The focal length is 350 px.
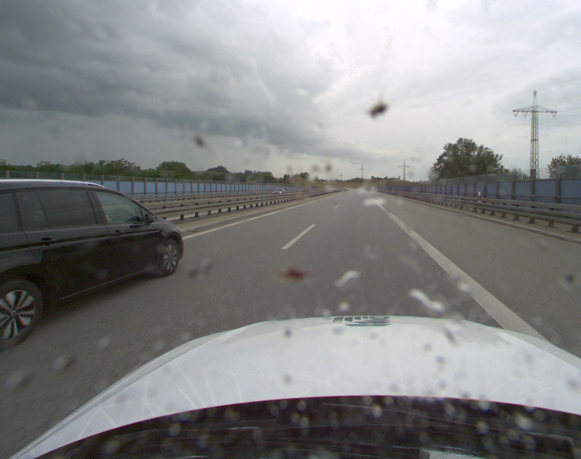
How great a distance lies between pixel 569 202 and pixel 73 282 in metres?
14.4

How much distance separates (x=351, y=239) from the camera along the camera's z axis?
10417 mm

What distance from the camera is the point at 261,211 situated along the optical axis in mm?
22936

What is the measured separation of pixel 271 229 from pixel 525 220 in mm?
10046

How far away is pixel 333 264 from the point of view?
702 cm

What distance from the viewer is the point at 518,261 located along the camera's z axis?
6359 mm

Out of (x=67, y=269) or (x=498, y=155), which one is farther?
(x=498, y=155)

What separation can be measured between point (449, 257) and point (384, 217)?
10.2m

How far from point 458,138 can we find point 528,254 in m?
41.0

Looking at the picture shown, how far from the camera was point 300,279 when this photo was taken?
6097mm

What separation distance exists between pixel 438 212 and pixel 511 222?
21.4 ft

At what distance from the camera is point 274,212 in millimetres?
22606

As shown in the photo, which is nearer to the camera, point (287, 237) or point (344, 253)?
point (344, 253)

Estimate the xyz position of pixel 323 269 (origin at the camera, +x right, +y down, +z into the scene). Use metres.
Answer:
(0.66, 0.73, 6.71)

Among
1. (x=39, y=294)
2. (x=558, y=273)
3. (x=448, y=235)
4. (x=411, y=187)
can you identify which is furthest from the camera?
(x=411, y=187)

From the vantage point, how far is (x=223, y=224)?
1609cm

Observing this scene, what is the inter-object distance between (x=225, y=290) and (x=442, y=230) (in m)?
8.50

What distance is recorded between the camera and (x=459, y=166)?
130 feet

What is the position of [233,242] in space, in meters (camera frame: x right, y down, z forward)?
(-1.52, 0.32, 10.54)

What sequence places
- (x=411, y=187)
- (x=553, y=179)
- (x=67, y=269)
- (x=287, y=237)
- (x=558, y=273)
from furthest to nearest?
(x=411, y=187) → (x=553, y=179) → (x=287, y=237) → (x=558, y=273) → (x=67, y=269)

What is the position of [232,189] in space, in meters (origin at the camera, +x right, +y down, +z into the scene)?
(-9.58, -7.00, 63.64)

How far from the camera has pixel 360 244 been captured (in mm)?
9178
